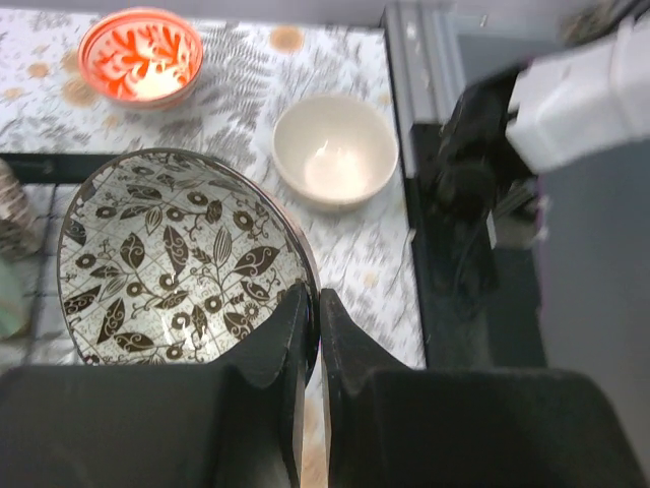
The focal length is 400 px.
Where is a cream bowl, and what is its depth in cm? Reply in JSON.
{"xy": [335, 142], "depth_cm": 42.6}
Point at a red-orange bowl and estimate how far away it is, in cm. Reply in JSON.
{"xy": [140, 55], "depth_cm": 42.1}
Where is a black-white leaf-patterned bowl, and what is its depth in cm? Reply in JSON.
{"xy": [181, 256], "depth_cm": 19.3}
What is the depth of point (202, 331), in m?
0.194
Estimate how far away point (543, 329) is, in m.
0.392
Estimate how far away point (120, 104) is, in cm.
36.6
